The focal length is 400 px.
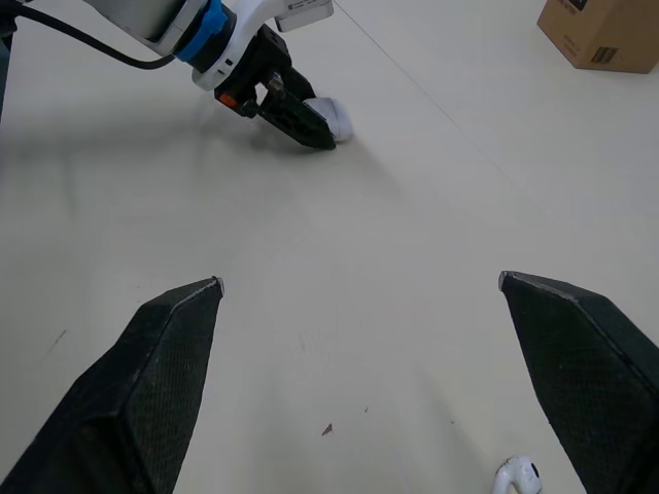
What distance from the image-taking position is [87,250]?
10.30 inches

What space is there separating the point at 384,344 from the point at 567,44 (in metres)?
0.524

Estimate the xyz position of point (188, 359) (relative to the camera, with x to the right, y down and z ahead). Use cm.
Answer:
(-2.8, 2.2, 7.9)

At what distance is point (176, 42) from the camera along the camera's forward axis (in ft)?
0.874

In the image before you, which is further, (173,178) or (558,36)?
(558,36)

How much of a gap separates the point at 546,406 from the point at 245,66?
0.290 meters

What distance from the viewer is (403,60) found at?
48.0cm

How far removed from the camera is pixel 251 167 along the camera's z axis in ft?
1.083

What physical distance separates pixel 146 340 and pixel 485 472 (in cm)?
19.0

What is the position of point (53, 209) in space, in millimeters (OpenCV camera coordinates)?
(-197, -28, 281)

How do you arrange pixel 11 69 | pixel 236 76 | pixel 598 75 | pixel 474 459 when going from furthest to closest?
pixel 598 75 > pixel 11 69 > pixel 236 76 > pixel 474 459

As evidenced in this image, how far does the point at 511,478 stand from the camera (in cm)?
18.9

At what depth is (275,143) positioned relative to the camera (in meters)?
0.353

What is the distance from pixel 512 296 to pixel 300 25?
285 millimetres

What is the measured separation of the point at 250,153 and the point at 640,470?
0.323 meters

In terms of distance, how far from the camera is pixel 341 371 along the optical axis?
224 millimetres

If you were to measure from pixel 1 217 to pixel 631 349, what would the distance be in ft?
1.141

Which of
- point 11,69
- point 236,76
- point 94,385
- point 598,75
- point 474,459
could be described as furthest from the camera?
point 598,75

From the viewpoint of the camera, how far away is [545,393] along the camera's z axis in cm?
8.2

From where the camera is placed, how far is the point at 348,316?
0.810 ft

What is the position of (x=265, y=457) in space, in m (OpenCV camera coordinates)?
(-0.032, 0.099, 0.190)

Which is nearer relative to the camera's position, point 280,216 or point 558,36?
point 280,216

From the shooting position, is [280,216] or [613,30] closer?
[280,216]
